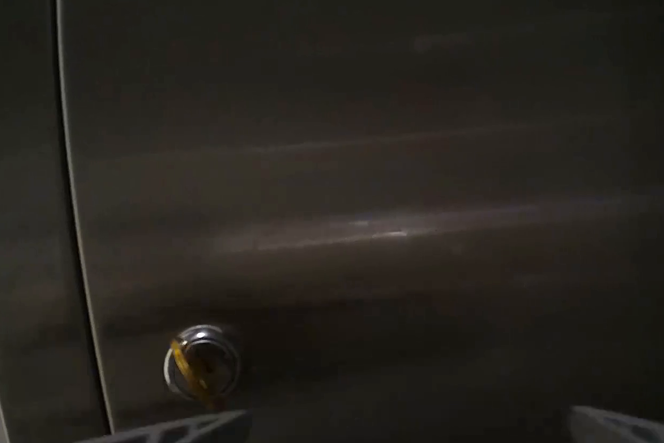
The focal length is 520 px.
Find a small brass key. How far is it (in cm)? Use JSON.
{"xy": [206, 373], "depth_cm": 13.5}
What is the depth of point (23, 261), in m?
0.117
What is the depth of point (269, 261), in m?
0.141
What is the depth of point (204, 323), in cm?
13.5
